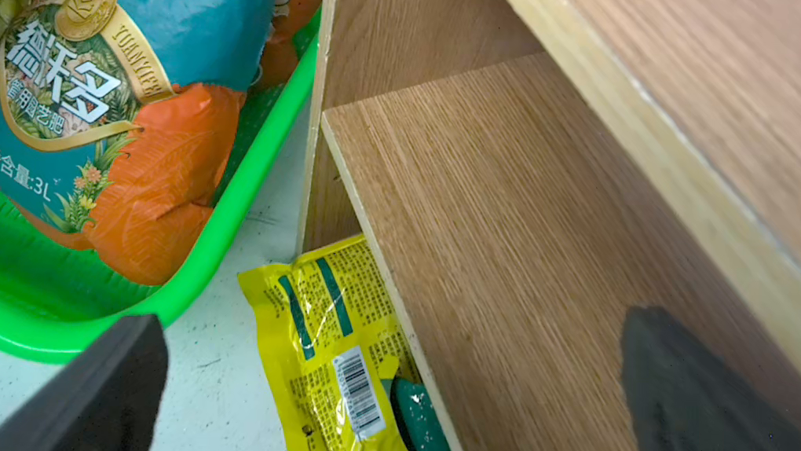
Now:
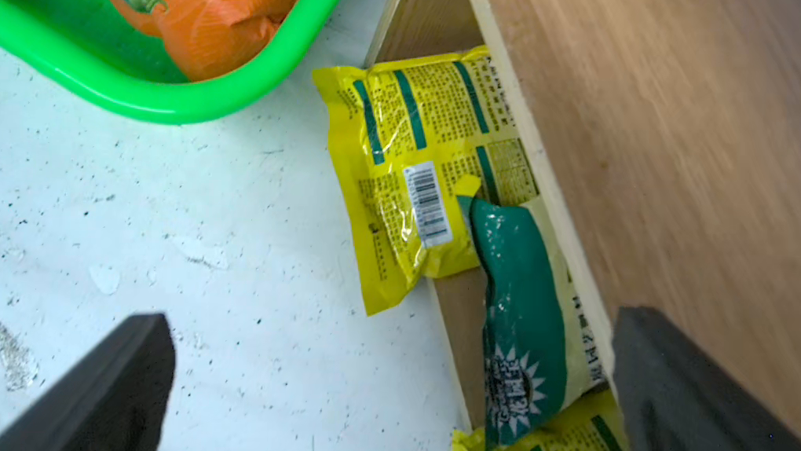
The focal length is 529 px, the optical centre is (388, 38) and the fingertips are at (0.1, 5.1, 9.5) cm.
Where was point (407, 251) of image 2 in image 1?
[343, 448]
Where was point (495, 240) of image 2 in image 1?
[419, 422]
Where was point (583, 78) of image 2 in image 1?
[447, 259]
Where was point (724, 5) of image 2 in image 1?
[564, 163]
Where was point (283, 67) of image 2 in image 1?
[219, 251]
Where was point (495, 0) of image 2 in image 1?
[367, 201]
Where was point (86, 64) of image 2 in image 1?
[12, 318]
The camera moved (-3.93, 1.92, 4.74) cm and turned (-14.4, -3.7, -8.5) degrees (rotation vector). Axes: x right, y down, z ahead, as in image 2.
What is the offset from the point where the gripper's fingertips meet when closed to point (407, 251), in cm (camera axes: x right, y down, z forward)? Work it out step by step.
Match in image 1: (343, 448)
Lens distortion: small
With the camera's turn undone = (343, 448) rotated by (14.4, 3.7, 8.5) degrees = (339, 259)
Parallax in x = 339 − 407 = -68 px
Pixels from centre = 339 − 388 = -49 px
Depth = (focal length × move right − pixels from centre × move ahead) ÷ parallax = (529 × (-3.93) − (-49) × 4.74) ÷ (-68) = (-2078.97 − (-232.26)) ÷ (-68) = -1846.71 ÷ (-68) = 27.2 cm
Right of the camera ≈ 1.0 cm
Down from the camera ≈ 10.2 cm
Offset = (right, down, depth) − fingertips = (1.0, 10.2, 27.2) − (0.1, 5.1, 9.5) = (0.9, 5.1, 17.7) cm
Between the fingers? no
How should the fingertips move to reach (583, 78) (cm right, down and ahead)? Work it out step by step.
Match in image 1: (447, 259)
Lens distortion: small
With the camera's turn undone = (447, 259) rotated by (14.4, 3.7, 8.5) degrees = (455, 124)
Parallax in x = 455 − 583 = -128 px
Pixels from centre = 455 − 388 = 67 px
Depth = (focal length × move right − pixels from centre × move ahead) ÷ parallax = (529 × (-3.93) − 67 × 4.74) ÷ (-128) = (-2078.97 − 317.58) ÷ (-128) = -2396.55 ÷ (-128) = 18.7 cm
Right of the camera = (x − centre x) × depth ÷ focal length = (583 − 388) × 18.7 ÷ 529 = 6.9 cm
Down from the camera = (y − centre y) × depth ÷ focal length = (78 − 38) × 18.7 ÷ 529 = 1.4 cm
Offset = (right, down, depth) − fingertips = (6.9, 1.4, 18.7) − (0.1, 5.1, 9.5) = (6.8, -3.7, 9.2) cm
Between the fingers? no
